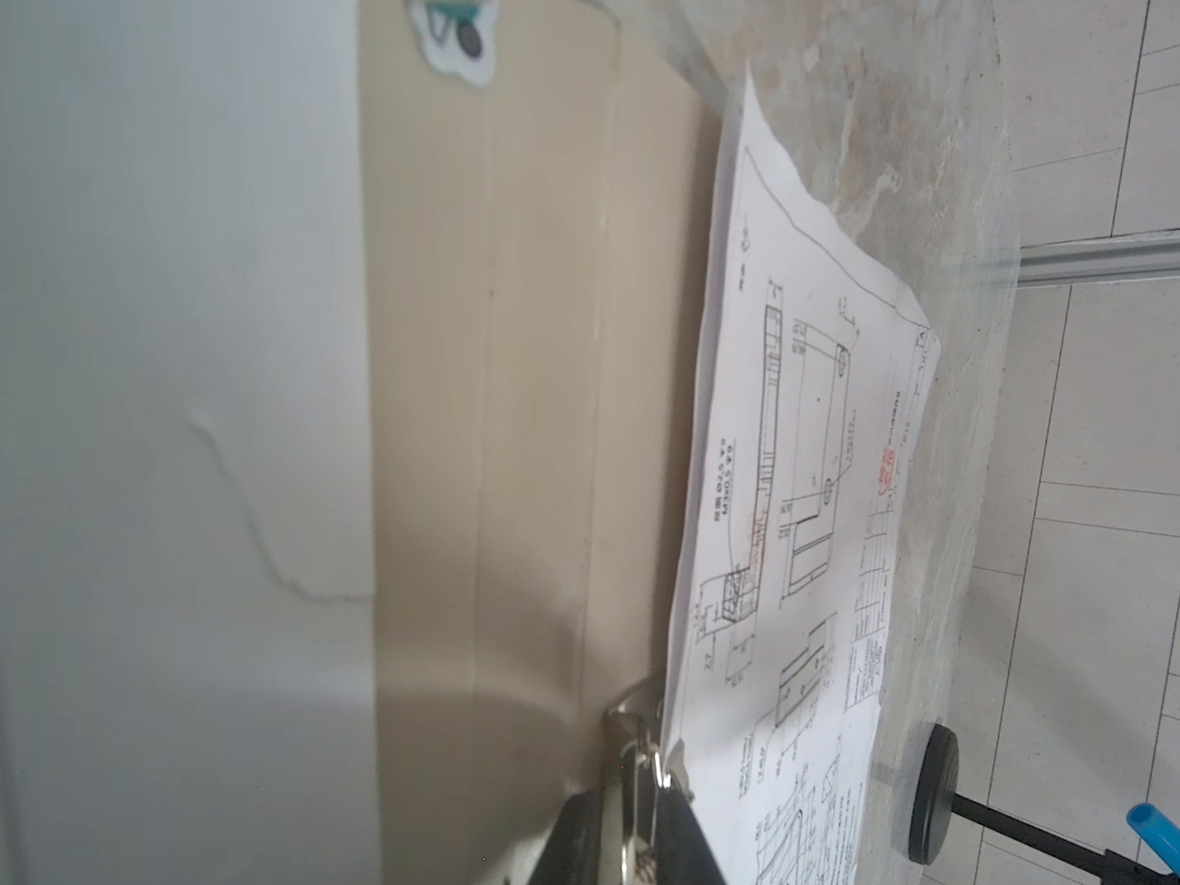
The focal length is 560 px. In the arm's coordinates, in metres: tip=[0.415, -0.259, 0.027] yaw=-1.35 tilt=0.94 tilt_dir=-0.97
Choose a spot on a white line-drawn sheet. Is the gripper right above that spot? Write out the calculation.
White line-drawn sheet: pixel (818, 341)
Spot straight below the gripper: (563, 787)
Error right in the image ≈ 0.096 m
Error up in the image ≈ 0.082 m
Image right, in the arm's axes = (cos(yaw), sin(yaw)) = (cos(-1.35), sin(-1.35)) = (0.219, -0.976)
Image up, in the arm's axes = (-sin(yaw), cos(yaw)) = (0.976, 0.219)
Move = error right × image right + error up × image up = 0.096 × (0.219, -0.976) + 0.082 × (0.976, 0.219) = (0.101, -0.076) m
Goal = tip + move = (0.415, -0.259) + (0.101, -0.076) = (0.516, -0.335) m
Distance to move = √(0.101² + (-0.076)²) = 0.126 m
Lined up (within 0.02 m)? 0.126 ≥ 0.02, so no
